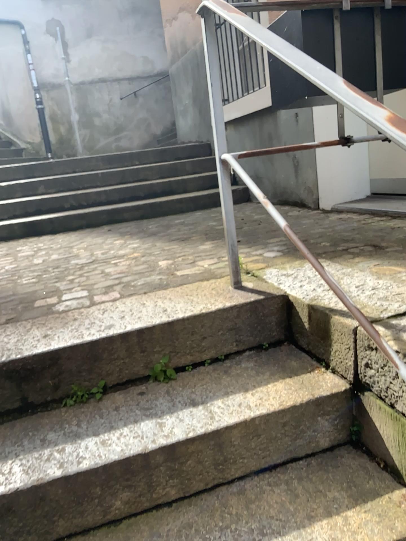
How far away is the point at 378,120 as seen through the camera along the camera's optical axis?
29.3 inches

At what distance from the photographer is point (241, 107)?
13.2 ft

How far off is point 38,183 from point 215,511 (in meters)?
3.86

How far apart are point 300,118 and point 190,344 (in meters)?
2.56

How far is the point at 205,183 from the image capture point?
4.45 m

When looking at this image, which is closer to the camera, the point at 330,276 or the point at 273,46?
the point at 273,46

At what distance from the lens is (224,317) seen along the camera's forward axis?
142 cm

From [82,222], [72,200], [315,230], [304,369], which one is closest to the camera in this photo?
[304,369]

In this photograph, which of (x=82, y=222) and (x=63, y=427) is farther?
(x=82, y=222)

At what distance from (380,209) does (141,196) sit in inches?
89.2

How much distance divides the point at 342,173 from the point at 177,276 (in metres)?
1.75

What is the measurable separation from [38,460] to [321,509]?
657mm

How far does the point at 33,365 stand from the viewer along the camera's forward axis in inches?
50.1

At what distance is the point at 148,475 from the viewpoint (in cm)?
108

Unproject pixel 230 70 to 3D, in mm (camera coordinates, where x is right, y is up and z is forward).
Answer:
(280, 1918, 4465)

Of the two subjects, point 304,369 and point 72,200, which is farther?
point 72,200

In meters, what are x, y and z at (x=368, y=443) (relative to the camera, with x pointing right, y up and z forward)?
(0.43, -0.46, 1.17)

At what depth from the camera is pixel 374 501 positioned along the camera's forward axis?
3.38 feet

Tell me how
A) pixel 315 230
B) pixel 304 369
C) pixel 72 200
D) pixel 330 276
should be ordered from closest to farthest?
pixel 304 369 < pixel 330 276 < pixel 315 230 < pixel 72 200

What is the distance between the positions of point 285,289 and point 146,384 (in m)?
0.54

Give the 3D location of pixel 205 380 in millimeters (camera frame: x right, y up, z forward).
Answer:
(9, -340, 1331)

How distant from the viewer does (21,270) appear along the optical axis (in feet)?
7.69

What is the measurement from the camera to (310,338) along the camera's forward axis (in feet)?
4.51
